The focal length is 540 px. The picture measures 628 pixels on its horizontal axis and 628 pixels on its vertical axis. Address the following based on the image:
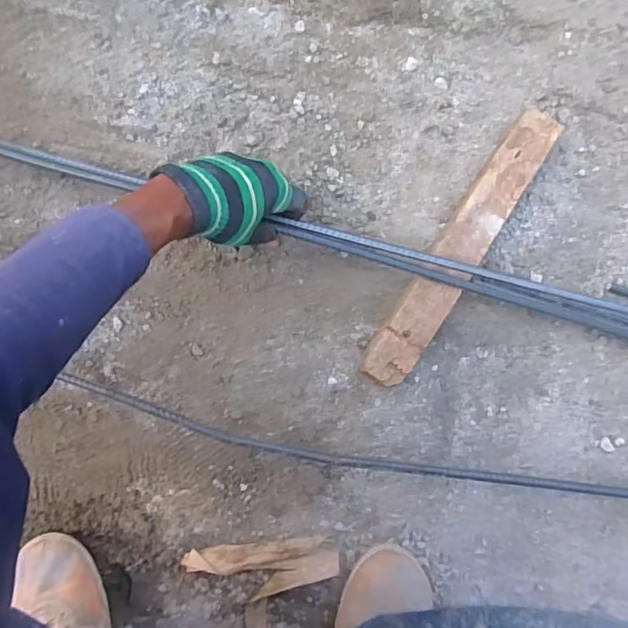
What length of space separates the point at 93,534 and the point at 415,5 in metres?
0.732

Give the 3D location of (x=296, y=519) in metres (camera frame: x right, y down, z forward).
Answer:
(-0.019, 0.231, 0.602)

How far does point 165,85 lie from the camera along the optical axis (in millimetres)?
627

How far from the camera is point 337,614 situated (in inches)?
22.13

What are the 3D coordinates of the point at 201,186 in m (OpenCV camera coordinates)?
(-0.098, -0.111, 0.467)

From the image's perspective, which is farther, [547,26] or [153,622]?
[547,26]

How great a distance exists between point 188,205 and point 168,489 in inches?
12.84

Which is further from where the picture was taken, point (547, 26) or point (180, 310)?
point (547, 26)

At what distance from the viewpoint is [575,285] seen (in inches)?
25.06

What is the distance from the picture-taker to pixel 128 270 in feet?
1.339

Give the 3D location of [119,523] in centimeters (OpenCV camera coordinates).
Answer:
(-21.4, 23.1, 58.6)

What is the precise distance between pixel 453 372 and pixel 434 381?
0.024 meters

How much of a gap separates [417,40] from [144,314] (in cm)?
47.3

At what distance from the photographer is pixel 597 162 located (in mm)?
658

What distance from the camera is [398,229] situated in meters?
0.642

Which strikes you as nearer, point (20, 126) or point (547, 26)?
point (20, 126)

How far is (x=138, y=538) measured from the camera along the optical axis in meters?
0.588

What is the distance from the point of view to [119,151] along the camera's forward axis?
61.5cm

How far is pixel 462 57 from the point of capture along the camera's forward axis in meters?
0.674

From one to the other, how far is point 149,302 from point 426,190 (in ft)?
1.159

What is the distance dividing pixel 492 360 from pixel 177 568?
42.6 centimetres
